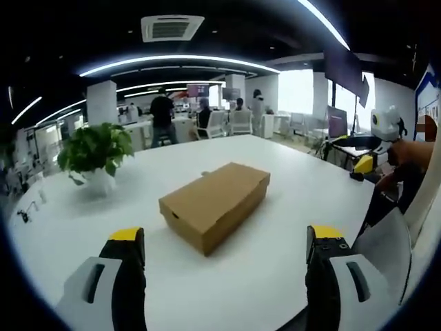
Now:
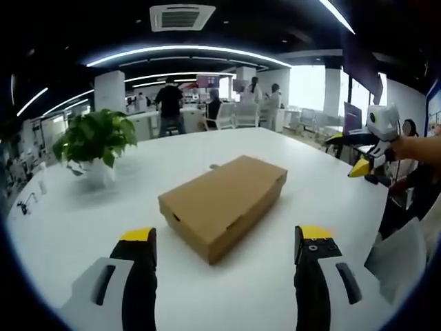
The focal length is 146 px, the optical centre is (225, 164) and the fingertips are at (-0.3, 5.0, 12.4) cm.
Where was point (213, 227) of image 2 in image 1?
[206, 221]
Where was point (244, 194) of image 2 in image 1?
[231, 194]
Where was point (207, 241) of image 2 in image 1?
[201, 232]
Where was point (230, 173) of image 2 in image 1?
[219, 178]
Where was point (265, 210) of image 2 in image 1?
[252, 208]
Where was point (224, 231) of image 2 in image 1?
[215, 224]
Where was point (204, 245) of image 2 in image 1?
[198, 235]
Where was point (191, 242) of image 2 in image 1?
[187, 237]
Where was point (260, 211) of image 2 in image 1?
[246, 208]
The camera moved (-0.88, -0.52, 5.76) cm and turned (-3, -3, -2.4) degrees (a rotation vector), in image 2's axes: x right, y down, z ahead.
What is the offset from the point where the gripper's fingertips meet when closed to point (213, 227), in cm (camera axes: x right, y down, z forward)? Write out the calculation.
Match in image 1: (206, 221)
Lens distortion: small
Corrected for the turn = (206, 221) rotated by (3, 3, 2.4) degrees = (212, 211)
Disparity in y = 211 - 227 = -16 px
Pixels from centre = 211 - 164 = 47 px
Depth = (focal length * move down - pixels from centre * move ahead) / disparity = (146 * (-0.52) - 47 * 5.76) / (-16) = (-75.92 - 270.72) / (-16) = -346.64 / (-16) = 21.7 cm
Right of the camera ~ -1.9 cm
Down from the camera ~ 10.1 cm
From the fingertips = (right, down, depth) - fingertips = (-1.9, 10.1, 21.7) - (-0.3, 5.0, 12.4) = (-1.6, 5.1, 9.3) cm
Is that point where the fingertips would close? no
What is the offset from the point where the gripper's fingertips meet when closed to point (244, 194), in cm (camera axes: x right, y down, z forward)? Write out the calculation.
Match in image 1: (231, 194)
Lens distortion: small
Corrected for the turn = (231, 194) rotated by (3, 3, 2.4) degrees = (237, 187)
Disparity in x = 237 - 244 = -7 px, too small to triangulate
Depth ~ 28.8 cm
Right of the camera = (x - centre x) * depth / focal length = (244 - 225) * 28.8 / 146 = 3.7 cm
Down from the camera = (y - centre y) * depth / focal length = (194 - 164) * 28.8 / 146 = 5.9 cm
From the fingertips = (right, down, depth) - fingertips = (3.7, 5.9, 28.8) - (-0.3, 5.0, 12.4) = (4.0, 0.9, 16.4) cm
Is that point where the fingertips would close? no
